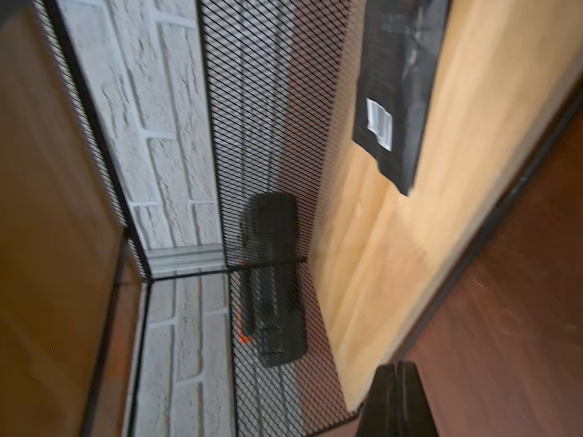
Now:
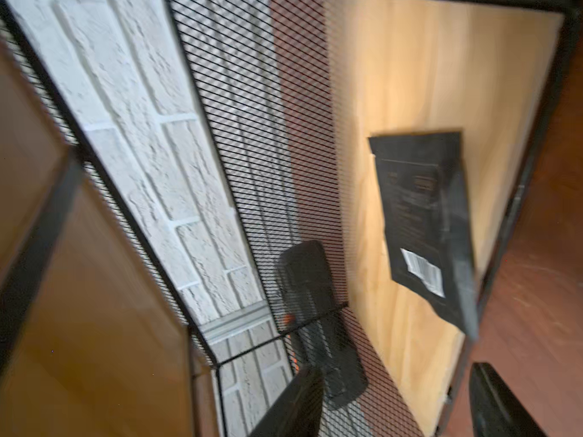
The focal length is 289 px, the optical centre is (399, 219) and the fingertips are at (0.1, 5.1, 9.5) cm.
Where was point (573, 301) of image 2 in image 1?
[528, 290]
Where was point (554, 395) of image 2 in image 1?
[486, 385]
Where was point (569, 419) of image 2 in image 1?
[494, 412]
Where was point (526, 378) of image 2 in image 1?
[462, 365]
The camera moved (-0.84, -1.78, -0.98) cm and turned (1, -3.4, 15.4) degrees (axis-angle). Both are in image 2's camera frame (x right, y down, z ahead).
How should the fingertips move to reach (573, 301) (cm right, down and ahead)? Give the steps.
Same point in image 1: (528, 290)
Lens distortion: small
Without the rotation = (528, 290) rotated by (-1, 3.4, -15.4) degrees = (565, 257)
Disparity in y = 257 - 301 = -44 px
Pixels from centre = 257 - 219 = 38 px
Depth = (focal length * move down - pixels from centre * move ahead) / disparity = (289 * (-1.78) - 38 * (-0.98)) / (-44) = (-514.42 - (-37.24)) / (-44) = -477.18 / (-44) = 10.8 cm
Right of the camera ≈ 6.5 cm
Down from the camera ≈ 2.9 cm
Offset = (right, down, depth) - fingertips = (6.5, 2.9, 10.8) - (0.1, 5.1, 9.5) = (6.4, -2.2, 1.3) cm
Is that point where the fingertips would close? no
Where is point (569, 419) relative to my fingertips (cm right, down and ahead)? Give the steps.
Same point in image 1: (494, 412)
Lens distortion: small
Without the rotation = (494, 412) rotated by (-1, 3.4, -15.4) degrees = (565, 389)
Disparity in y = 389 - 419 = -30 px
Pixels from centre = 389 - 219 = 170 px
Depth = (focal length * move down - pixels from centre * move ahead) / disparity = (289 * (-1.78) - 170 * (-0.98)) / (-30) = (-514.42 - (-166.6)) / (-30) = -347.82 / (-30) = 11.6 cm
Right of the camera ≈ 6.8 cm
Down from the camera ≈ 7.5 cm
Offset = (right, down, depth) - fingertips = (6.8, 7.5, 11.6) - (0.1, 5.1, 9.5) = (6.7, 2.4, 2.1) cm
Is that point where the fingertips would close? no
